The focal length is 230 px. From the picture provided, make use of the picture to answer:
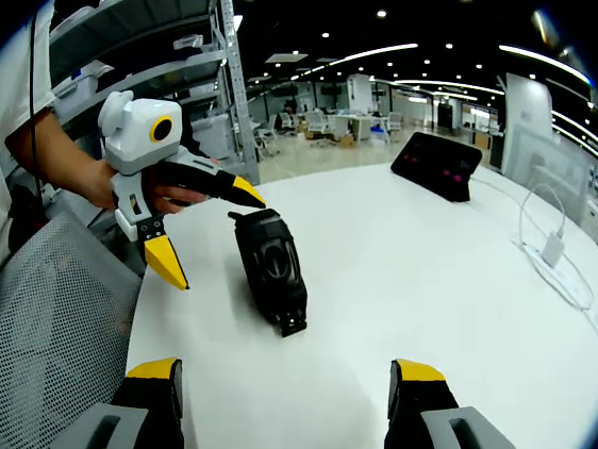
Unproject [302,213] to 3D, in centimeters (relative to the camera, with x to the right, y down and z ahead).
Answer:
(0.6, -1.8, 37.0)

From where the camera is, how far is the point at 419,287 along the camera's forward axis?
0.21 meters

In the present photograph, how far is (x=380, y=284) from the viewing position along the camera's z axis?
0.22m

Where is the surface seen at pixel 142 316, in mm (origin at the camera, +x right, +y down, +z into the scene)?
(-181, 102, 197)

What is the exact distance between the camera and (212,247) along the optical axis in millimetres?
307

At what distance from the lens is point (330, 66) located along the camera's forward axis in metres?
4.87

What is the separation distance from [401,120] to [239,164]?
17.178 ft

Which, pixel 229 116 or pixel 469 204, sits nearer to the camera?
pixel 469 204

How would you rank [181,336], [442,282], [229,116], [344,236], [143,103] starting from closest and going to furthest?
[143,103] < [181,336] < [442,282] < [344,236] < [229,116]

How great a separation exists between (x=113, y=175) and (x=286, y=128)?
5500 millimetres

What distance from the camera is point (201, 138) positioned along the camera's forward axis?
103.4cm

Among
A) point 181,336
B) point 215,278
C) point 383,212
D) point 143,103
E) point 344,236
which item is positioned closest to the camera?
point 143,103

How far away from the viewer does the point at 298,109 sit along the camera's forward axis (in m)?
5.33

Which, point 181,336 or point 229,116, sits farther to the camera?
point 229,116

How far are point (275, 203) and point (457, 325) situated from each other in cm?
34.6

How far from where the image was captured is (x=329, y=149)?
3804 millimetres

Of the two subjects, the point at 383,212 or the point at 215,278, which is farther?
the point at 383,212

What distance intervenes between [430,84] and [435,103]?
1.882 ft

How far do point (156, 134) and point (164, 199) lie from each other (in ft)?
0.31

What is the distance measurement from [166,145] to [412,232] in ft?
1.07

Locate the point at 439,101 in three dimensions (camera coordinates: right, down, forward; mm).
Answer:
(3707, -3347, 4434)

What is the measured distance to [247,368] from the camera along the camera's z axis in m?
0.15

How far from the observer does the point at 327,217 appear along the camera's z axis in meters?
0.35
